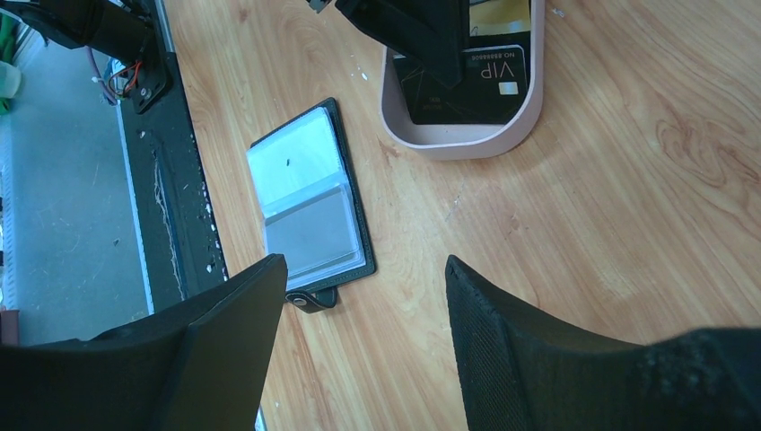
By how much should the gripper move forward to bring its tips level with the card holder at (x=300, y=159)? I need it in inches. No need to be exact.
7in
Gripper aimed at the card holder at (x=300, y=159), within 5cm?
no
